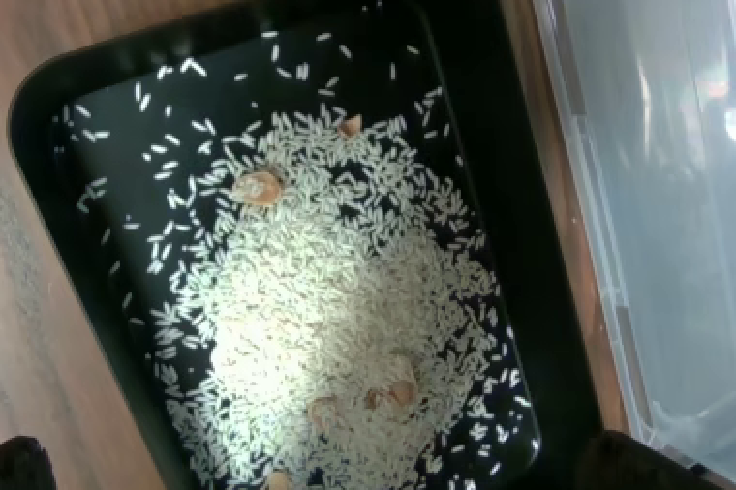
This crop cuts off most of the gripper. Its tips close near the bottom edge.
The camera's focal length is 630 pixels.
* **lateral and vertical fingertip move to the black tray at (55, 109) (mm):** 94 to the left, 16 up
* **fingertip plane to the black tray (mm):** 158
